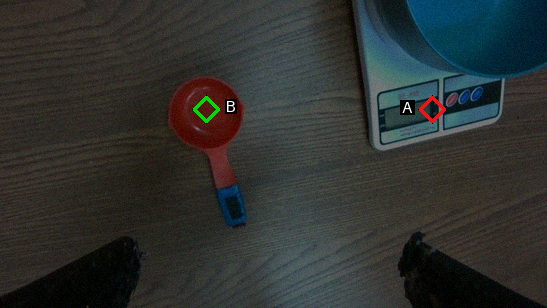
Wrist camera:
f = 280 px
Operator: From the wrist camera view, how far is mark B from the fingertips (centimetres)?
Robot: Roughly 19.8 cm.
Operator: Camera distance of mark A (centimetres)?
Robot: 28.8 cm, roughly.
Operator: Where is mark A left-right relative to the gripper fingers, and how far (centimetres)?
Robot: Roughly 16.5 cm right for mark A.
